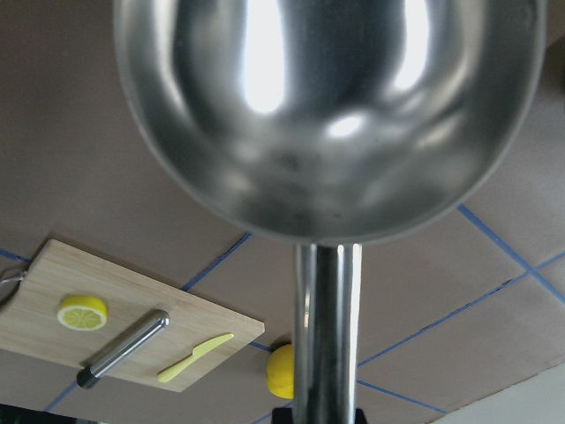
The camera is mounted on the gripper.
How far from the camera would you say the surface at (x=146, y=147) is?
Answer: 40.6 centimetres
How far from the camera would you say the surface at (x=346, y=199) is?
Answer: 12.1 centimetres
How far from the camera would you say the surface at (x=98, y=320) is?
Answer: 53.7 centimetres
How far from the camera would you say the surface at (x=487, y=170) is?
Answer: 12.3 centimetres
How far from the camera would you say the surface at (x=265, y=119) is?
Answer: 12.8 centimetres
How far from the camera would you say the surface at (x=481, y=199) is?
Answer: 50.9 centimetres
